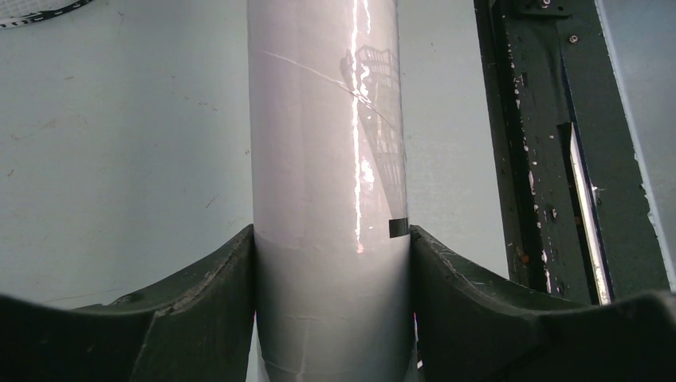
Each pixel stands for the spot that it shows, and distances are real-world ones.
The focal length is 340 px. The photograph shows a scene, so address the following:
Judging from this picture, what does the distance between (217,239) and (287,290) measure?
0.716 ft

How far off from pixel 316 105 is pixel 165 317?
73mm

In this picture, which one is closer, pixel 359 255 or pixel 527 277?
pixel 359 255

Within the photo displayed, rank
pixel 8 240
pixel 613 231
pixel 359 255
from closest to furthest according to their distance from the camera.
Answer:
pixel 359 255, pixel 8 240, pixel 613 231

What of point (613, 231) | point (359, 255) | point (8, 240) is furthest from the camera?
point (613, 231)

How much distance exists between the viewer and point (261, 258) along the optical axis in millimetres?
119

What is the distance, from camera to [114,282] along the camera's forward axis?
0.291 m

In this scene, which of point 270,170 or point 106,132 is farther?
point 106,132

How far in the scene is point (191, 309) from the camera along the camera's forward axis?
74 millimetres

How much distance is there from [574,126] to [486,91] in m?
0.099

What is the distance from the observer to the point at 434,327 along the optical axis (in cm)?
10.4

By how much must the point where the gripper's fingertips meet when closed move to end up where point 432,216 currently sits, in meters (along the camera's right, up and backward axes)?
(0.090, -0.005, -0.177)

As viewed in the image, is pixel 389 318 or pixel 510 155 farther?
pixel 510 155

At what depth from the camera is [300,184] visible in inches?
4.28

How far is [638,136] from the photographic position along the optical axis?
1.194 feet

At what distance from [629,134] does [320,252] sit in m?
0.413

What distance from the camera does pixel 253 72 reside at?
0.121 m

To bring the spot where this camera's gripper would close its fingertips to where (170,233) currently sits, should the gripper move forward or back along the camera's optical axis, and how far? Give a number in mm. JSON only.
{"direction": "forward", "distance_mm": 156}

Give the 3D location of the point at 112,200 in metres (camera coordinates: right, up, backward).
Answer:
(-0.207, -0.007, -0.310)

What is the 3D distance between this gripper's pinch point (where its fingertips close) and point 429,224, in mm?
194

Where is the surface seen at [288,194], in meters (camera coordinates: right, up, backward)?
(-0.017, -0.001, -0.110)

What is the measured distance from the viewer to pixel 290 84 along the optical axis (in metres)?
0.111

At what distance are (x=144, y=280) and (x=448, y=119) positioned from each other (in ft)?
1.069

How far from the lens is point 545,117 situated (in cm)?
36.4

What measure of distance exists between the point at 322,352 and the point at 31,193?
0.343 metres

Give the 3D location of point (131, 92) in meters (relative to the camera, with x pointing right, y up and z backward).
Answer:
(-0.208, 0.100, -0.340)

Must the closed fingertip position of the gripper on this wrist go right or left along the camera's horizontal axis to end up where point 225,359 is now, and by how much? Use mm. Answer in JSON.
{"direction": "left", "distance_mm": 31}
